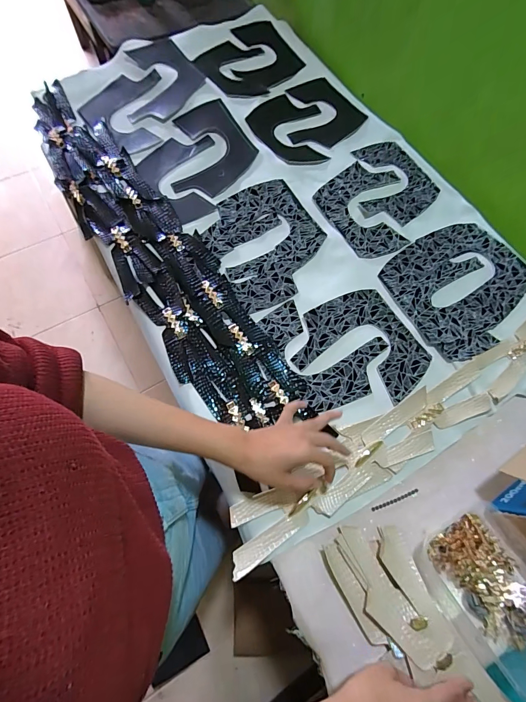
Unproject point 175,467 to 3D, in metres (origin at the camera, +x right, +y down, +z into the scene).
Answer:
(-0.119, 0.158, 0.462)

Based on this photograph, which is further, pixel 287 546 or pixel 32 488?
pixel 287 546

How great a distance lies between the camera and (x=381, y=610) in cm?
39.9

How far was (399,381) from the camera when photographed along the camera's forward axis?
0.509 m

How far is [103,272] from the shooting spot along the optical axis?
135.3 cm

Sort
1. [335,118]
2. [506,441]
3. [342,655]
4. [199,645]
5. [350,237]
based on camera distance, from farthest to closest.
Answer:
[199,645] → [335,118] → [350,237] → [506,441] → [342,655]

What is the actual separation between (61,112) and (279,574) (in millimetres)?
914

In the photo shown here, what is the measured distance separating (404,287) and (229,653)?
1.084m

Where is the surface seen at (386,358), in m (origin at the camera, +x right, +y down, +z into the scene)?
(0.189, 0.011, 0.516)

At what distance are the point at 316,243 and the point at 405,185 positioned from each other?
227 millimetres

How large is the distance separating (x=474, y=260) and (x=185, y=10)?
918mm

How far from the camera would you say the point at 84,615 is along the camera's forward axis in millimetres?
163

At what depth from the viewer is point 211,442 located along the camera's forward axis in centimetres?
37.9

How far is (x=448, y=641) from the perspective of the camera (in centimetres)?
38.7

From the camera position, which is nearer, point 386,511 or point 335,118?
point 386,511

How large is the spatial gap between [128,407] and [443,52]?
3.051 ft

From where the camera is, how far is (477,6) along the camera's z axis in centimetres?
61.8

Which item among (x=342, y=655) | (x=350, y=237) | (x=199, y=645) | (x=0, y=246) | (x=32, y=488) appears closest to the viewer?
(x=32, y=488)

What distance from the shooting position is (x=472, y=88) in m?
0.757

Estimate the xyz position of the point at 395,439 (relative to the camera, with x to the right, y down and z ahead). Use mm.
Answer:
(190, 127, 486)

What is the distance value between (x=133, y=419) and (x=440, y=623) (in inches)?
16.75

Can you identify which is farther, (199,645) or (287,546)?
(199,645)

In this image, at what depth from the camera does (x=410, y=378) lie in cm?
51.2
